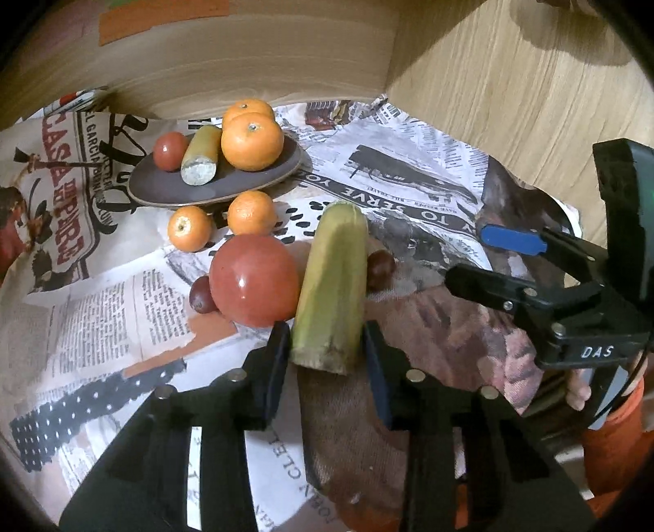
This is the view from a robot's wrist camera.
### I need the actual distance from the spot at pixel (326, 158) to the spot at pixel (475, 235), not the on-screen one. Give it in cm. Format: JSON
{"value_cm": 19.1}

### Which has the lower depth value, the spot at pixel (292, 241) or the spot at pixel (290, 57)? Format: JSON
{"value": "spot at pixel (292, 241)"}

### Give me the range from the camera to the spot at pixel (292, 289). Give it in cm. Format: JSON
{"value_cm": 12.0}

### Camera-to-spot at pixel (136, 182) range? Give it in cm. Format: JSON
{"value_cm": 19.5}

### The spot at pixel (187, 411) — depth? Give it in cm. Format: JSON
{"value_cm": 6.1}

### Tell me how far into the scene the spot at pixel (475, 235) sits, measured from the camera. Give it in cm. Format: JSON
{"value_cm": 20.5}

